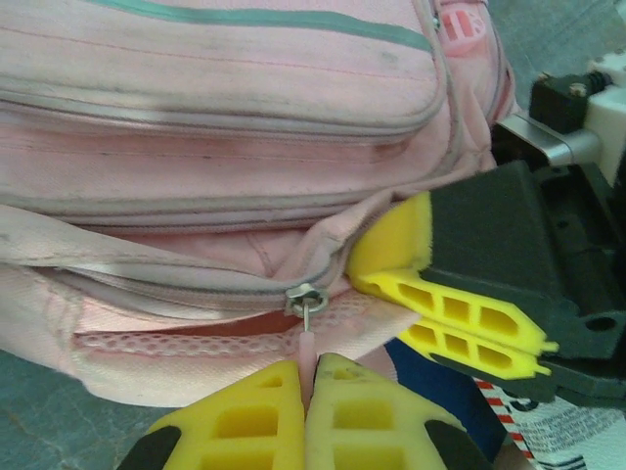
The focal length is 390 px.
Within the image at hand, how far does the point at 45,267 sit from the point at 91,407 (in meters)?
0.075

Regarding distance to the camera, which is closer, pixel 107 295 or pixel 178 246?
pixel 107 295

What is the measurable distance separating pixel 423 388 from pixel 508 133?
5.07 inches

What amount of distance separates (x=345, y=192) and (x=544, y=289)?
83 millimetres

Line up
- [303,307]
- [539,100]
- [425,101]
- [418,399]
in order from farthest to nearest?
[425,101], [539,100], [303,307], [418,399]

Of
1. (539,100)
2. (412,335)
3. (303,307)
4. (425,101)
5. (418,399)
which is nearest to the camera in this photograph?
(418,399)

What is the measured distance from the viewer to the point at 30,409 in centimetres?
13.9

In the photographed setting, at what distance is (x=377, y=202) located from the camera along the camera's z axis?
15.4cm

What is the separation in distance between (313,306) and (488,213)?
0.058 m

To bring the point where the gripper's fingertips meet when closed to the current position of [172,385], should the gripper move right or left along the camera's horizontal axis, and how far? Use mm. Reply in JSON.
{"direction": "left", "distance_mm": 39}

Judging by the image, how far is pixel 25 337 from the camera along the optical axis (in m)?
0.102

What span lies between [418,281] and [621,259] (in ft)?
0.168

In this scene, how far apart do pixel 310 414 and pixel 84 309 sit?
0.071m

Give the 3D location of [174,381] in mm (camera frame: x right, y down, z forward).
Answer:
(-38, 41, 107)

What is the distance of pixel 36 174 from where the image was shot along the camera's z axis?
111 mm

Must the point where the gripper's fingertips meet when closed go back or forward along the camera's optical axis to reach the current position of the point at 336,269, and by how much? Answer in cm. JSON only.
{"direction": "forward", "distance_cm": 3.8}

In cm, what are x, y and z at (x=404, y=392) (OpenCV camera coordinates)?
(1.8, 3.0, 7.3)

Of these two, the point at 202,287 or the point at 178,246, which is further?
the point at 178,246

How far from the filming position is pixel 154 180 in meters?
0.125

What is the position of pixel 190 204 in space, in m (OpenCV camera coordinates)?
(-0.039, -0.010, 0.127)

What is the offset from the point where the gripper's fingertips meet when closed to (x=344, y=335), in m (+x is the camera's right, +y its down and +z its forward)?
(0.010, -0.004, 0.025)

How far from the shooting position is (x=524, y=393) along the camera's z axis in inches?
4.73

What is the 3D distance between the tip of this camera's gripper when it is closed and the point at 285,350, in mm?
21

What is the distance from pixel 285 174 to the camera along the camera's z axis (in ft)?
0.481

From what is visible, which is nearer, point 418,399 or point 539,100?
point 418,399

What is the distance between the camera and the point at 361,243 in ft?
0.451

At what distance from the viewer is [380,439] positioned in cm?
5.9
